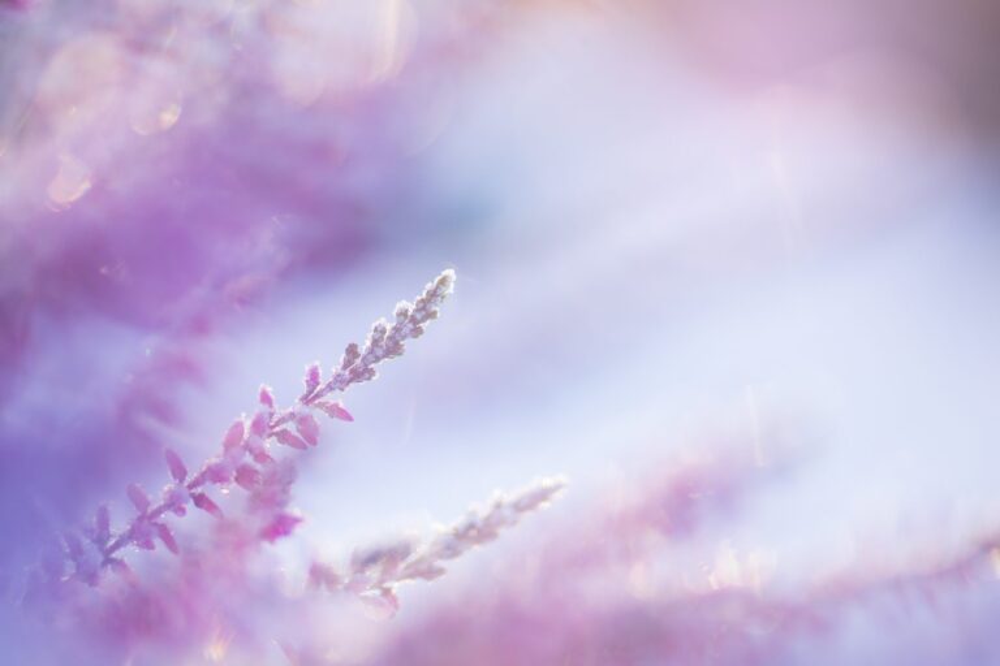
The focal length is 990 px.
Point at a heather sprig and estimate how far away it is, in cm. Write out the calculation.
Pixel: (246, 454)
Edge pixels: (51, 579), (453, 286)
Size in pixels = √((453 - 51)² + (579 - 286)²) = 497 px
True size ≈ 6.0 cm
Distance from the camera = focal length · true size / size in pixels = 990 · 6.0 / 497 = 12.0 cm
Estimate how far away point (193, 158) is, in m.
0.138
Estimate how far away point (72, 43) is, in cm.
12.2
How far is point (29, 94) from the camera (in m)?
0.121
